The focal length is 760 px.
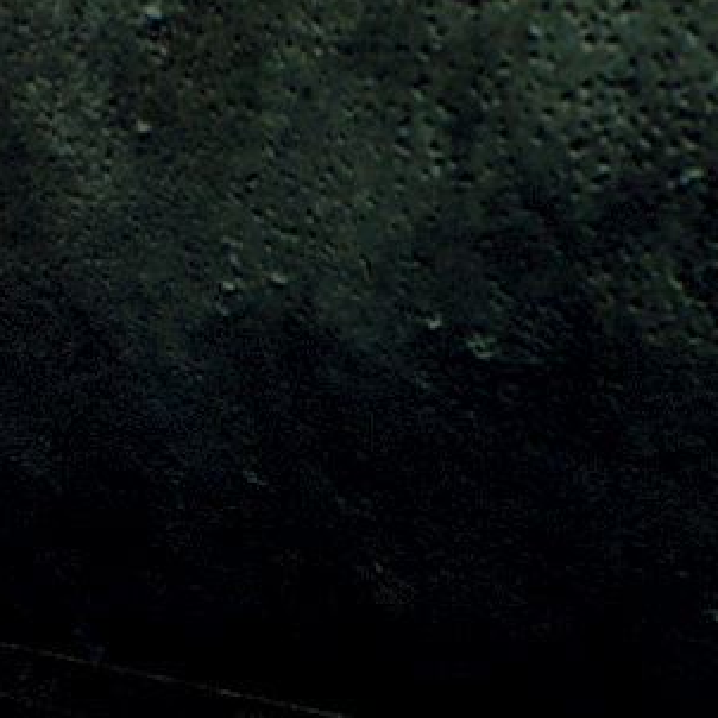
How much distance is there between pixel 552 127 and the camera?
60cm

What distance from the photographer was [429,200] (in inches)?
25.5

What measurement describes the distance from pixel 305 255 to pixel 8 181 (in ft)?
1.14

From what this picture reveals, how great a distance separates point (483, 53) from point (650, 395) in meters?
0.28

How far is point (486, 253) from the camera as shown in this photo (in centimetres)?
64

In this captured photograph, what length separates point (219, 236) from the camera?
0.74 m

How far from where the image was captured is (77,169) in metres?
0.77

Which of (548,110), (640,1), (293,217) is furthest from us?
(293,217)

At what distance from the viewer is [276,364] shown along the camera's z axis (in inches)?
30.1

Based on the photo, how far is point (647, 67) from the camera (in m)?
0.56

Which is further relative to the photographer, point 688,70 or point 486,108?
point 486,108

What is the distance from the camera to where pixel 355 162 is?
2.17ft

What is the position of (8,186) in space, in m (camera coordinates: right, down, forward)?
(-0.37, -0.17, 0.82)

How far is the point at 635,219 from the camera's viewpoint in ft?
1.95

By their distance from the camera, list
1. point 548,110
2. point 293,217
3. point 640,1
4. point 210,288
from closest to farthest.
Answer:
point 640,1 < point 548,110 < point 293,217 < point 210,288

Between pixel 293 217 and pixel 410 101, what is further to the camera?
pixel 293 217

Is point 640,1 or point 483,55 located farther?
point 483,55

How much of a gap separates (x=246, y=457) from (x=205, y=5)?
0.42m

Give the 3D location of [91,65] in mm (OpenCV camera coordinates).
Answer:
(-243, -252, 725)

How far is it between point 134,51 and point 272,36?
0.14 m

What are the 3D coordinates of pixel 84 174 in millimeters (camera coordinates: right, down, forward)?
(-272, -172, 773)

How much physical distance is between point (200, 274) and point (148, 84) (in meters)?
0.17

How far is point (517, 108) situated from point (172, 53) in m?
0.29
